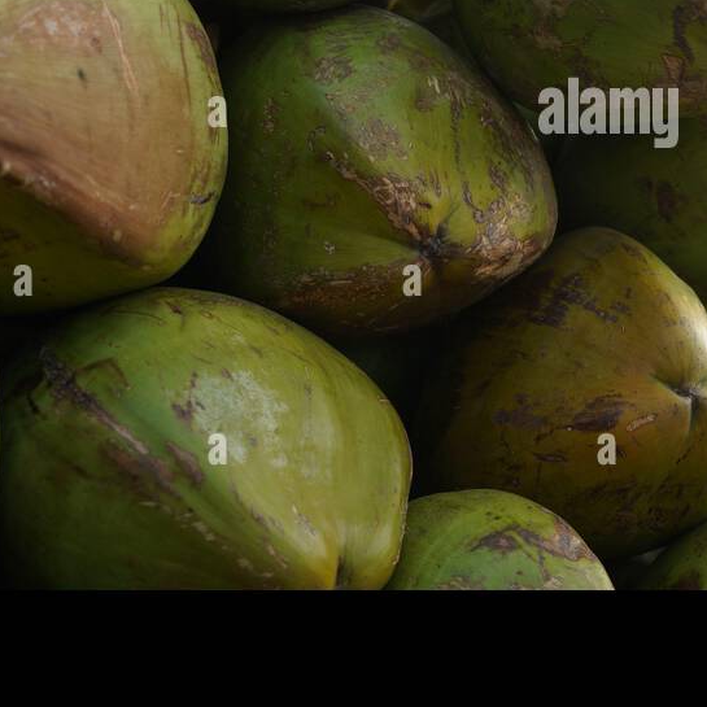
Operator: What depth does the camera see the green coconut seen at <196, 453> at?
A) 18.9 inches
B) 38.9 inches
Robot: B
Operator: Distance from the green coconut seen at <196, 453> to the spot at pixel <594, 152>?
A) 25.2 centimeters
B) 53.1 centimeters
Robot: A
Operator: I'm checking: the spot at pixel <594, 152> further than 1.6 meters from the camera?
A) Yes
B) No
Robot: B
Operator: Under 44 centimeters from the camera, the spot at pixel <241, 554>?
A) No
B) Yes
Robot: A
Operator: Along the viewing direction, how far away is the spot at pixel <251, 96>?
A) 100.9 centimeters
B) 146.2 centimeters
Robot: A
